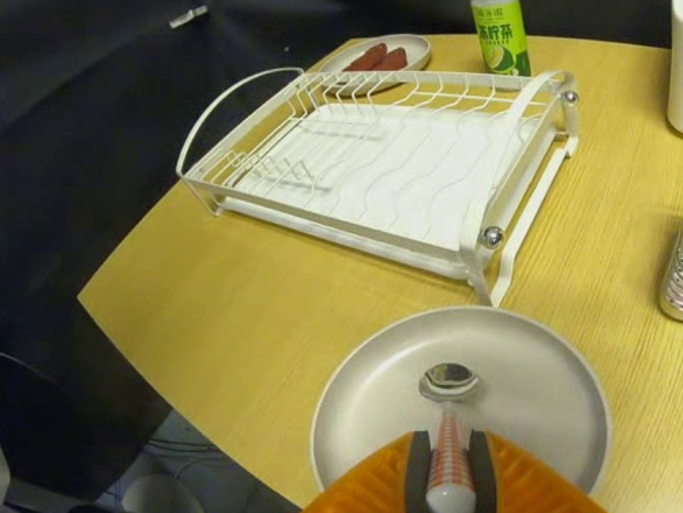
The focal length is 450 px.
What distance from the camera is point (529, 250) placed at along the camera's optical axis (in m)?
0.356

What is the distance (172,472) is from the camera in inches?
49.30

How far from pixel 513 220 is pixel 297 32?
0.881 m

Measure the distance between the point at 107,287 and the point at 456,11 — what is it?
810 millimetres

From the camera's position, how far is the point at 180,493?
1194 mm

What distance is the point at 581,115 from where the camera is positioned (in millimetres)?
447

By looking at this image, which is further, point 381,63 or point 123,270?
point 381,63

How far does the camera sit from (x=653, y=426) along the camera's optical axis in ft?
0.702

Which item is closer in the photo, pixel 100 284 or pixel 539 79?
pixel 539 79

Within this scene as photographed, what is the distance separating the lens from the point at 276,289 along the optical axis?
446mm

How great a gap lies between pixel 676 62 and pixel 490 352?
14.52 inches

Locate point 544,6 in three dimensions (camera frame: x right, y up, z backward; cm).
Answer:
(31.9, 50.8, -60.3)

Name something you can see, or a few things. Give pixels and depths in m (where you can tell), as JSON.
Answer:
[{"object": "plate", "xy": [526, 392], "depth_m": 0.259}, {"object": "green-labelled bottle", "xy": [498, 25], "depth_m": 0.446}, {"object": "white dish rack", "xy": [387, 160], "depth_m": 0.497}, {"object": "spoon", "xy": [449, 433]}]

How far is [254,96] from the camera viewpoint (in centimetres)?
109.2

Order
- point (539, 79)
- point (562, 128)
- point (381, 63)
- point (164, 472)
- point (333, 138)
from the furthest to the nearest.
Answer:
point (164, 472)
point (381, 63)
point (333, 138)
point (562, 128)
point (539, 79)

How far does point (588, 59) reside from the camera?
52.3cm

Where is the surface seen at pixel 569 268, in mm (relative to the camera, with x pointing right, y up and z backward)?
(181, -11, -325)

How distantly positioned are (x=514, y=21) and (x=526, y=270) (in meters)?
0.362
